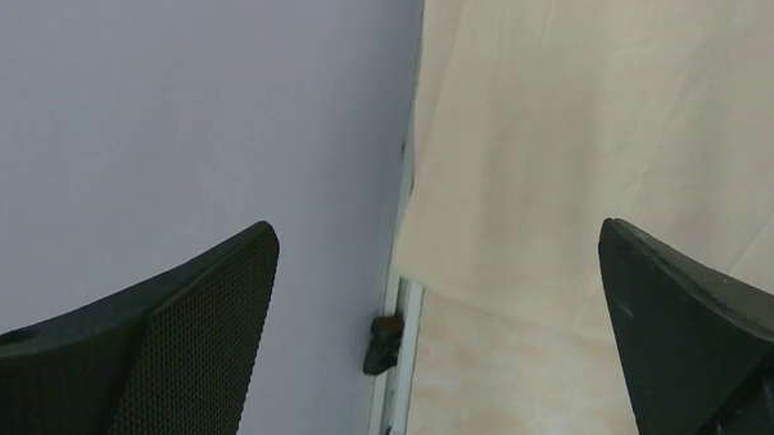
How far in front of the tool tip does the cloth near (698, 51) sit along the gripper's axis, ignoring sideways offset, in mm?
133 millimetres.

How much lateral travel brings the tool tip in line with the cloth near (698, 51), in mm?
Right by 127 millimetres.

